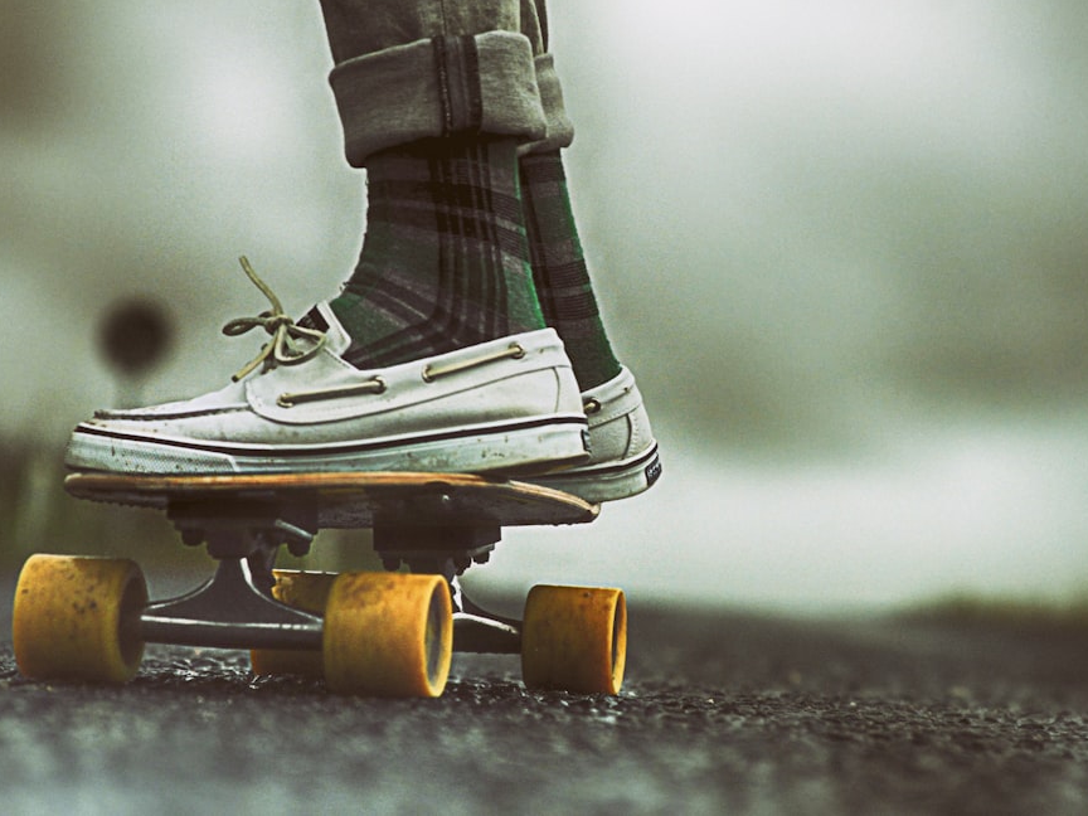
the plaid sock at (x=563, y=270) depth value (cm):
115.1
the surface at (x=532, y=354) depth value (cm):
96.7
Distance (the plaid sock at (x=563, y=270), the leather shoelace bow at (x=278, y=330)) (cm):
24.2
